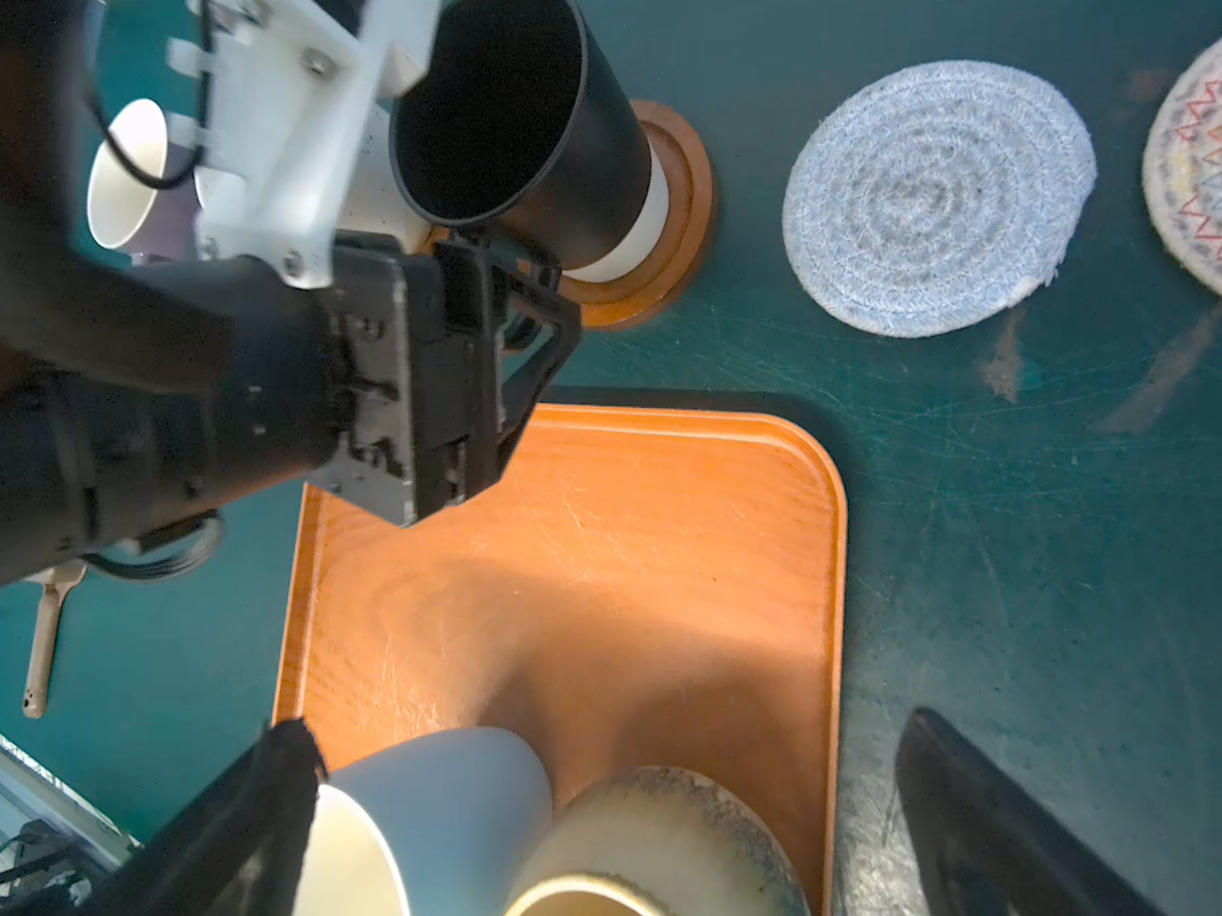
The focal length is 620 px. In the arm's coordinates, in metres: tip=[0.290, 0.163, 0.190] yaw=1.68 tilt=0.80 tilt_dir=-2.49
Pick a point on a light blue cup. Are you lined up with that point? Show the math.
Light blue cup: pixel (433, 819)
Going straight down, the gripper lands at: (791, 612)
Offset right in the image ≈ -0.111 m
Offset up in the image ≈ -0.062 m
Image right, in the arm's axes = (cos(yaw), sin(yaw)) = (cos(1.68), sin(1.68)) = (-0.109, 0.994)
Image up, in the arm's axes = (-sin(yaw), cos(yaw)) = (-0.994, -0.109)
Move = offset right * image right + offset up * image up = -0.111 * (-0.109, 0.994) + (-0.062) * (-0.994, -0.109) = (0.074, -0.104) m
New position = tip + move = (0.290, 0.163) + (0.074, -0.104) = (0.364, 0.059) m
Length of the move = sqrt(0.074^2 + (-0.104)^2) = 0.128 m
Lined up (within 0.02 m)? 0.128 >= 0.02, so no
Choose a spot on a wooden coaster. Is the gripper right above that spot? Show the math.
Wooden coaster: pixel (621, 302)
Going straight down, the gripper lands at: (791, 612)
Offset right in the image ≈ -0.071 m
Offset up in the image ≈ 0.133 m
Image right, in the arm's axes = (cos(yaw), sin(yaw)) = (cos(1.68), sin(1.68)) = (-0.109, 0.994)
Image up, in the arm's axes = (-sin(yaw), cos(yaw)) = (-0.994, -0.109)
Move = offset right * image right + offset up * image up = -0.071 * (-0.109, 0.994) + 0.133 * (-0.994, -0.109) = (-0.124, -0.085) m
New position = tip + move = (0.290, 0.163) + (-0.124, -0.085) = (0.166, 0.078) m
Length of the move = sqrt((-0.124)^2 + (-0.085)^2) = 0.150 m
Lined up (within 0.02 m)? 0.150 >= 0.02, so no
